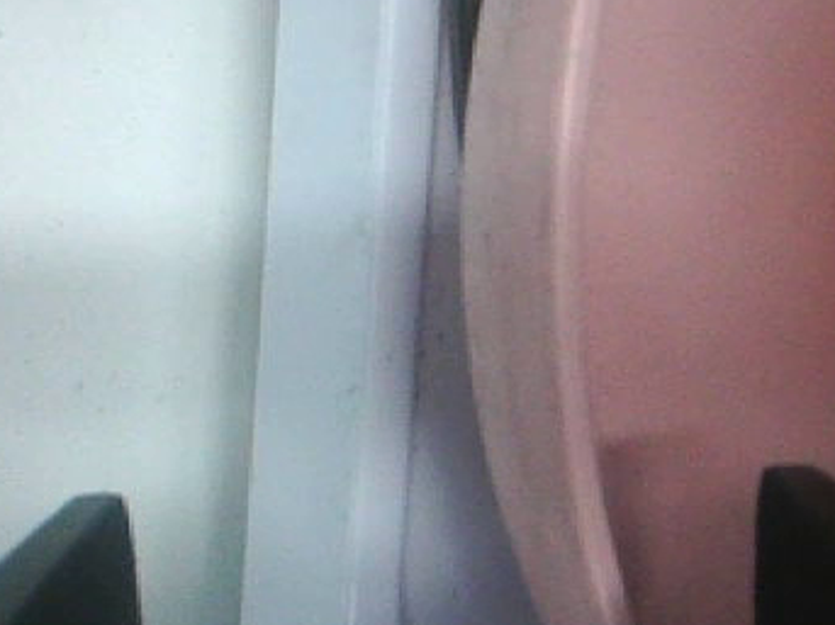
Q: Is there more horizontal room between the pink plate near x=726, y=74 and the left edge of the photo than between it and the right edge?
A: yes
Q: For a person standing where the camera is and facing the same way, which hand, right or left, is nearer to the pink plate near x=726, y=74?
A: right
